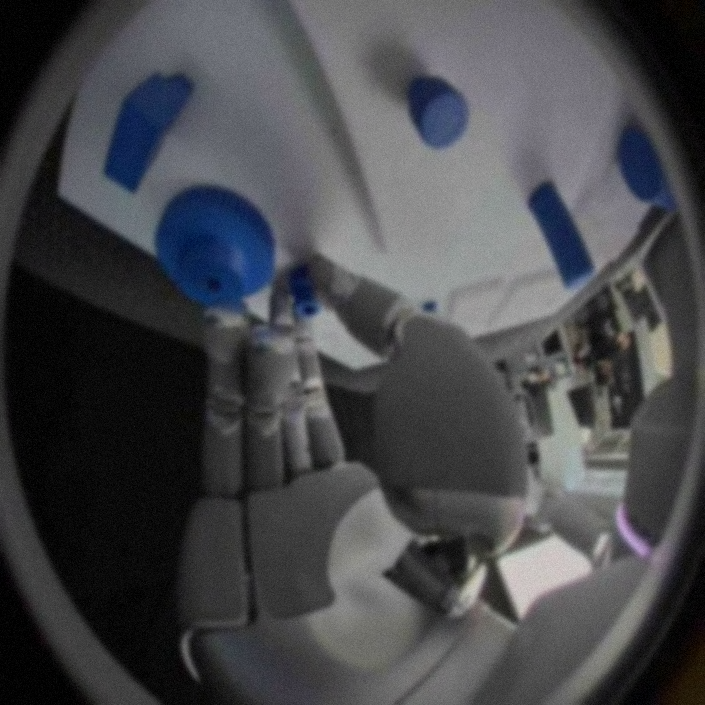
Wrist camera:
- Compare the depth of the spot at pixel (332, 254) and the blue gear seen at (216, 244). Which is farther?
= spot at pixel (332, 254)
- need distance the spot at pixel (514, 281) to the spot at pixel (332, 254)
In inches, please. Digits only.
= 7
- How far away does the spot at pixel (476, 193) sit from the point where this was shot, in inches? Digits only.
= 3
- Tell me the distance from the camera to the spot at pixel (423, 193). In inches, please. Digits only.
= 3
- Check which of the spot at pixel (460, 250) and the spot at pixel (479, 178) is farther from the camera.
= spot at pixel (460, 250)
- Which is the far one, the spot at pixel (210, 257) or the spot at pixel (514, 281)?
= spot at pixel (514, 281)
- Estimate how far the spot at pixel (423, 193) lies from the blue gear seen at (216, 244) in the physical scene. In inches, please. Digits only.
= 3
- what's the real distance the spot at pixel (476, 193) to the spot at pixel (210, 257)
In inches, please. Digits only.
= 5
